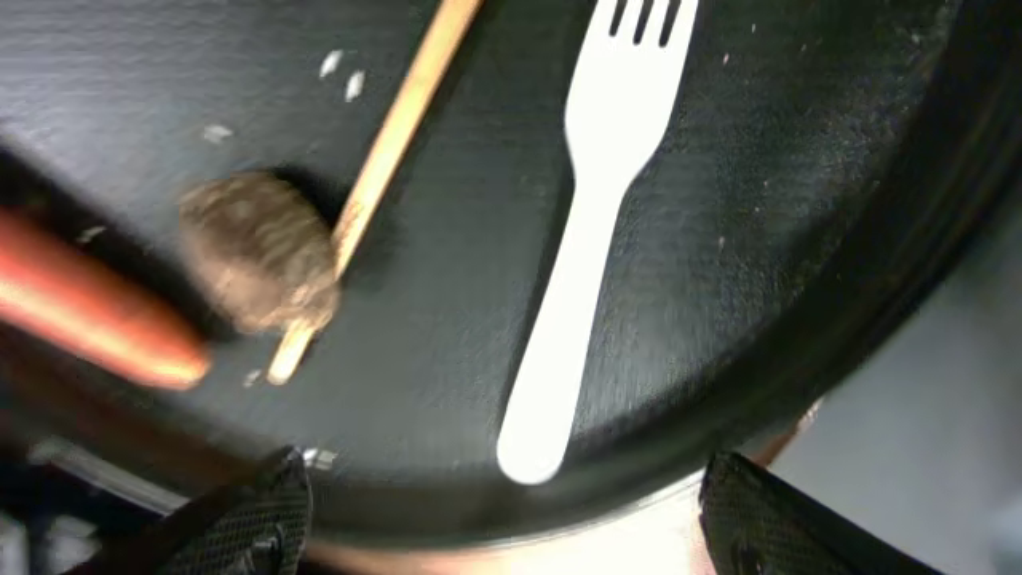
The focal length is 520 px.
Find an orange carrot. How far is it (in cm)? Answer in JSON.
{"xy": [69, 301], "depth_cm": 16.9}
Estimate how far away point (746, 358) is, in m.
0.158
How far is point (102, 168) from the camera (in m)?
0.168
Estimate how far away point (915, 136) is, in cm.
12.7
